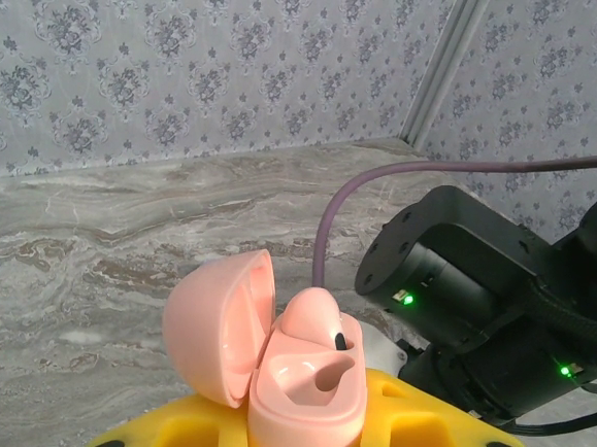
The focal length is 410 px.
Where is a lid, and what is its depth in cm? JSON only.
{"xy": [220, 311], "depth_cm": 6.3}
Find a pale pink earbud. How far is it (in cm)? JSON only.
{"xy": [310, 318], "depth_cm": 7.9}
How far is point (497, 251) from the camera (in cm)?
16.5
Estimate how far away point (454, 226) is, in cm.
16.5
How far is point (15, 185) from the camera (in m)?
0.47
